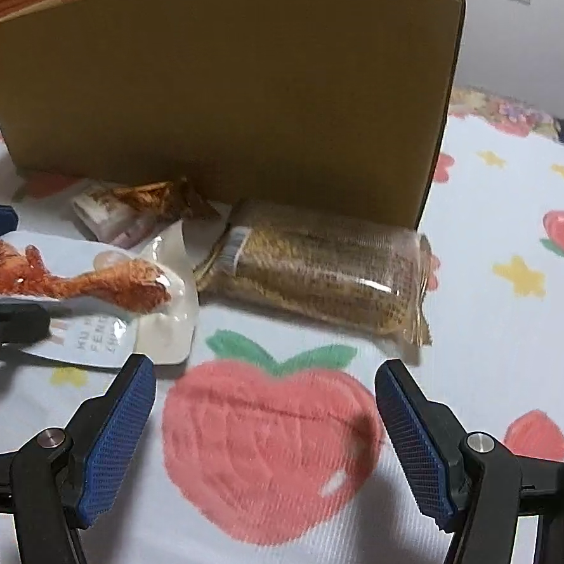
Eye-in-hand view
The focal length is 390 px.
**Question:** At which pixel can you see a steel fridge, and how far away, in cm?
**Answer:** Steel fridge not visible.

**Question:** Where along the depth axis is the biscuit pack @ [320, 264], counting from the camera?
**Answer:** 15.5 cm.

